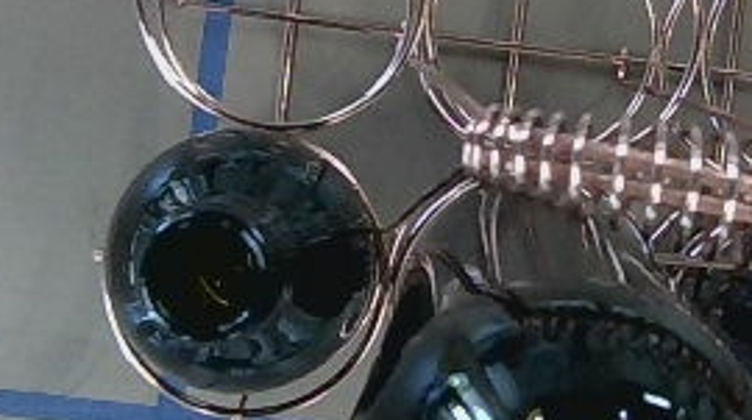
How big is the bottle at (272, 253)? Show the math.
Actual size ~ 7.4 cm
Endpoints: (107, 296), (373, 227)
Size in pixels = sqrt((373 - 107)**2 + (296 - 227)**2) = 275 px
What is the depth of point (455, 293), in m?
0.222
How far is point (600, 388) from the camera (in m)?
0.186
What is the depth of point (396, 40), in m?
0.509
